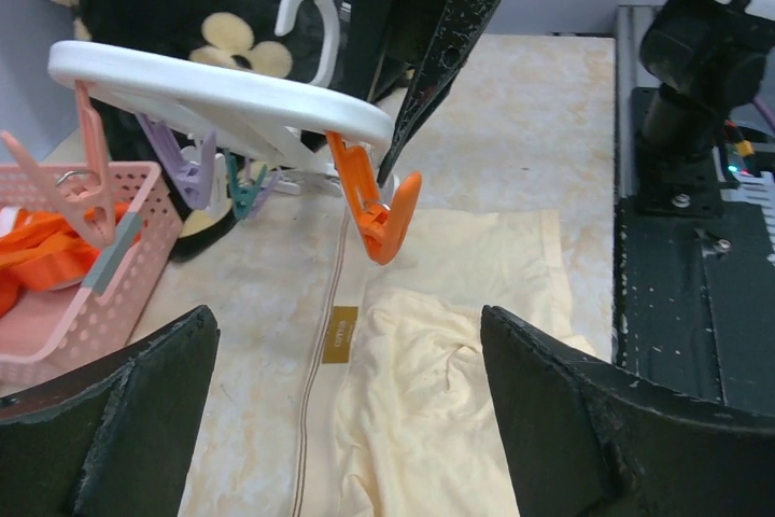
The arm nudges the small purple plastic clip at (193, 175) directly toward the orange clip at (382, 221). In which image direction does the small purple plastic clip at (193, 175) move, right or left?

right

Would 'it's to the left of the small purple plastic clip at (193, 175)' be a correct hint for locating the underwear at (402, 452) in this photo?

no

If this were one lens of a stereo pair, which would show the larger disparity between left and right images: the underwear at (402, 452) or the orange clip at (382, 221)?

the orange clip

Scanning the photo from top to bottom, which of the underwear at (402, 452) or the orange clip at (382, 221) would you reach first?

the orange clip

